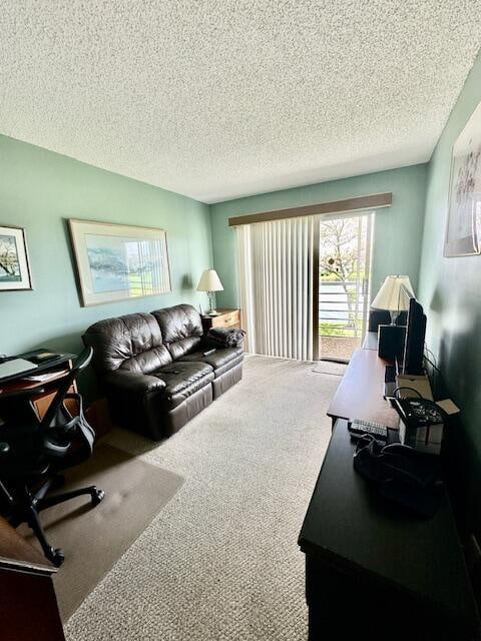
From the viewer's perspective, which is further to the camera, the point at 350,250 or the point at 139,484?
the point at 350,250

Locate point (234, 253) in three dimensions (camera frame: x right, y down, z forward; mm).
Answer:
(-92, -1108, 4188)

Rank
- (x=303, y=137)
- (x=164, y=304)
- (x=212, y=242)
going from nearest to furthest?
(x=303, y=137)
(x=164, y=304)
(x=212, y=242)

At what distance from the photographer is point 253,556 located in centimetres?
128

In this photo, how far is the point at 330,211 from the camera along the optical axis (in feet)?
10.7

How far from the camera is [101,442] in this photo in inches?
87.4

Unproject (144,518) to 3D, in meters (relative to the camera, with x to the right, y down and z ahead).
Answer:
(-0.57, 1.18, 1.50)

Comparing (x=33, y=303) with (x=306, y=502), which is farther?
(x=33, y=303)

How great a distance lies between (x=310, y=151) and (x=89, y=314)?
9.02ft

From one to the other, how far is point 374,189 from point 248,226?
68.7 inches

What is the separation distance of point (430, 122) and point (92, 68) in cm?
237

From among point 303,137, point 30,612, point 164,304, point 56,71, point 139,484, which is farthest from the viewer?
point 164,304

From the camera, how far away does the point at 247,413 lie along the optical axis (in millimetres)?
2572

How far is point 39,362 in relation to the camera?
6.25 feet

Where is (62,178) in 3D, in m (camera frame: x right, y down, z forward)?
(-1.64, -1.31, 2.32)

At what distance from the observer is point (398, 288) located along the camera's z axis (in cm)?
206

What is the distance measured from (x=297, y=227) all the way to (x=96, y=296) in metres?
2.70

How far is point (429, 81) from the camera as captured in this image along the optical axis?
1.51 meters

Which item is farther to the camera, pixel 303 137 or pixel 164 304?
pixel 164 304

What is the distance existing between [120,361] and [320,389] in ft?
7.26

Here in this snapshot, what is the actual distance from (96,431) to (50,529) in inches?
33.6

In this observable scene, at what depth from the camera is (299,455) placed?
1.96m

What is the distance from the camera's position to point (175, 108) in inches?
65.9
